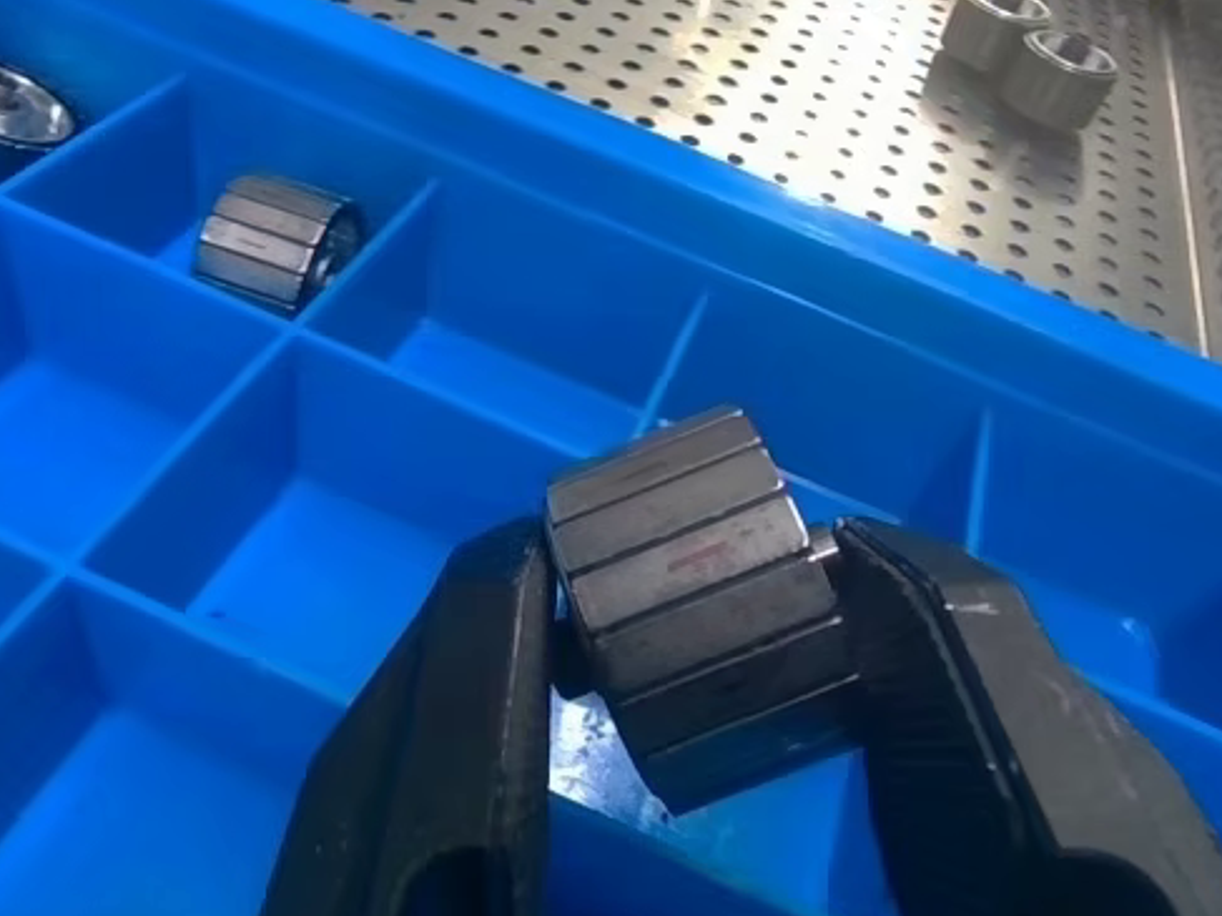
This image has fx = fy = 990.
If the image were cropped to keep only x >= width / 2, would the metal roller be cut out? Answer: no
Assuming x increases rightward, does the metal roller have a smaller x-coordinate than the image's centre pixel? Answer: no
